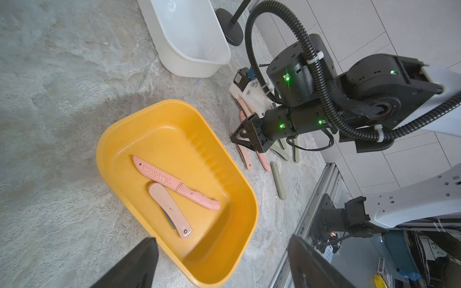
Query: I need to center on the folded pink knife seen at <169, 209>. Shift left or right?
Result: left
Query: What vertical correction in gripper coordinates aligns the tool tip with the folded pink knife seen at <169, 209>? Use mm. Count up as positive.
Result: -101
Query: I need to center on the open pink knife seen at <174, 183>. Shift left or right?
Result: left
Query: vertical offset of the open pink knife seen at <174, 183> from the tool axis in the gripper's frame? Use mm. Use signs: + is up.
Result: -78
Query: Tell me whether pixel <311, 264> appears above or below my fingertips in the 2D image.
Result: below
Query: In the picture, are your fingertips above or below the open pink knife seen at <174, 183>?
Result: below
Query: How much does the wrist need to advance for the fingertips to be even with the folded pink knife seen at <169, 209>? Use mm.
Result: 122
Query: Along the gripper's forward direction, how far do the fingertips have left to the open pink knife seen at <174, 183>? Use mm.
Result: 154
